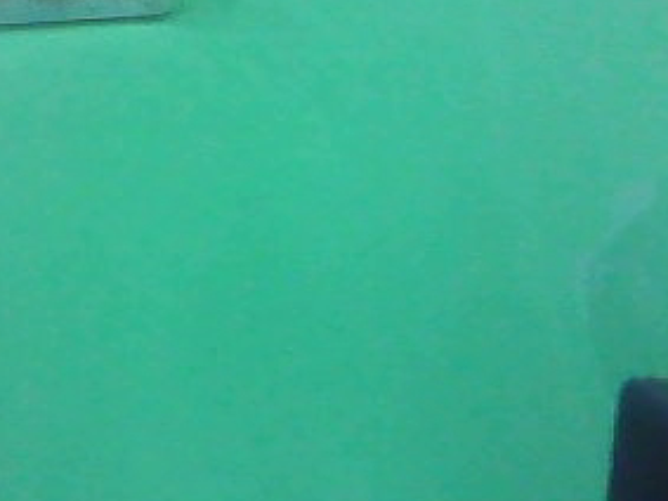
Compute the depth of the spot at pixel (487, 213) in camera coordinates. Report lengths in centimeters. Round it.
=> 40 centimeters
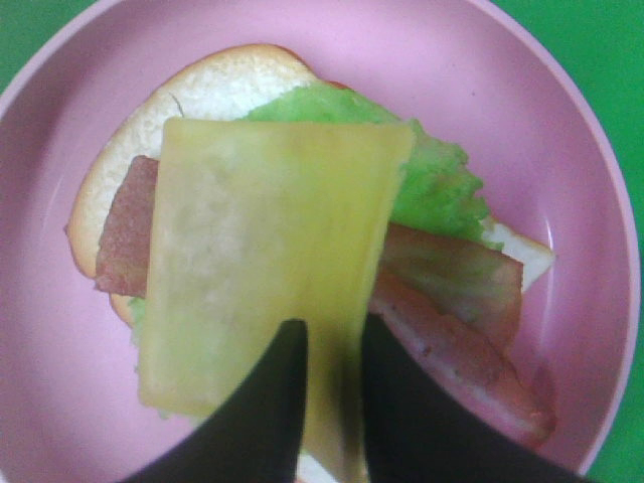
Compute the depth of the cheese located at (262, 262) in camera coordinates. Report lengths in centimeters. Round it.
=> 12 centimeters
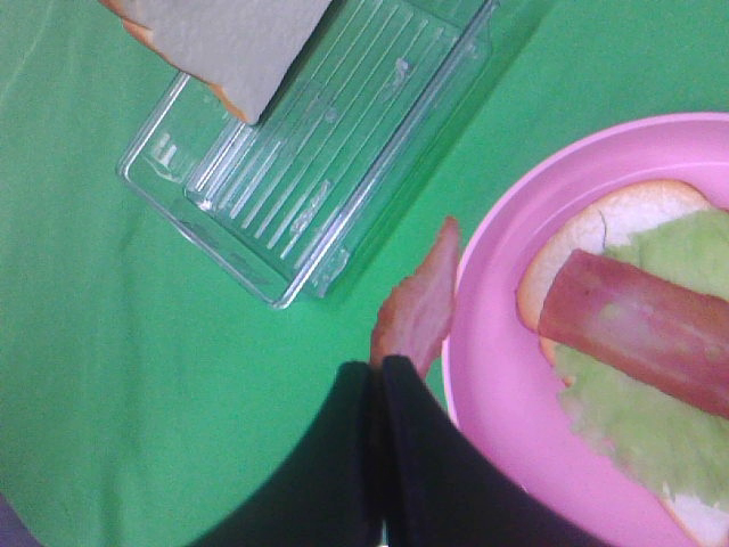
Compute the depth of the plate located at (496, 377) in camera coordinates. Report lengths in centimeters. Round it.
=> 27 centimeters
